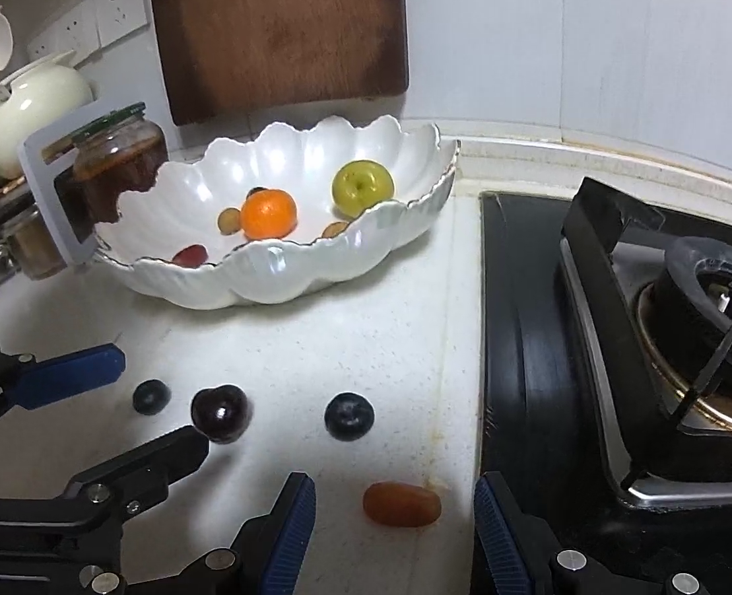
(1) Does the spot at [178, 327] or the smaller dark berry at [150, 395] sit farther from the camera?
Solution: spot at [178, 327]
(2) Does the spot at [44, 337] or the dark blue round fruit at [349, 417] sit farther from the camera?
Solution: spot at [44, 337]
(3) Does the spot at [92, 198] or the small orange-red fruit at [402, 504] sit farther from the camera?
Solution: spot at [92, 198]
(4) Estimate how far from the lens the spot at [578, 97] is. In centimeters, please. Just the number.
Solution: 33.5
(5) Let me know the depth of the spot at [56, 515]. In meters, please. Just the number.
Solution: 0.072
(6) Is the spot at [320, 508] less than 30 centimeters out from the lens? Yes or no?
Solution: Yes.
